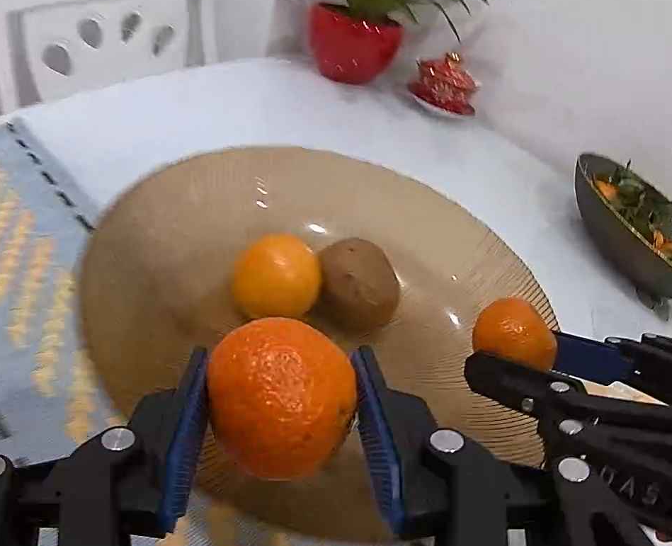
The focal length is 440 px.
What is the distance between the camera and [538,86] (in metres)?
0.609

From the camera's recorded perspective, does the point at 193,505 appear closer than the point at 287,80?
Yes

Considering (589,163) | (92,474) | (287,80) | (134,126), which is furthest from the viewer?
(287,80)

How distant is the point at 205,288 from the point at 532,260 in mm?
338

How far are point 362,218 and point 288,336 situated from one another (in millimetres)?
233

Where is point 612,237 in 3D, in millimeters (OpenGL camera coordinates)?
(324, 36, -436)

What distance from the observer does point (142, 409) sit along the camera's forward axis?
0.276 feet

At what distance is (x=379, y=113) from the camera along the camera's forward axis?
0.602 meters

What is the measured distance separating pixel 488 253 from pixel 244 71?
1.602ft

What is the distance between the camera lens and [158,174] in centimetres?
24.4

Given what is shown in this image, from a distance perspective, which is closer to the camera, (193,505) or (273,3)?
(193,505)

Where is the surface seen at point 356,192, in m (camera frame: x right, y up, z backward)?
(0.016, 0.061, -0.327)

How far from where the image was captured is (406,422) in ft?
0.290

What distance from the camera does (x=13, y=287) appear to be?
0.237m

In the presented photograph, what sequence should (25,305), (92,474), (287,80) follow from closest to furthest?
(92,474) → (25,305) → (287,80)

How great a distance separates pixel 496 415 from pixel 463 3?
2.127ft

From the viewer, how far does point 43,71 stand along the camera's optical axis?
44.7 centimetres

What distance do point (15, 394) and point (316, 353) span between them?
0.661ft

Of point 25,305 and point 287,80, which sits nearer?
point 25,305

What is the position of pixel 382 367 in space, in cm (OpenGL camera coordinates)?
(3.1, -6.0, -27.7)

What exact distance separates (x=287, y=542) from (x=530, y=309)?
0.159 metres

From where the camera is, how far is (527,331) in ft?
0.563

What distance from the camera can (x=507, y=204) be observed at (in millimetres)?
510
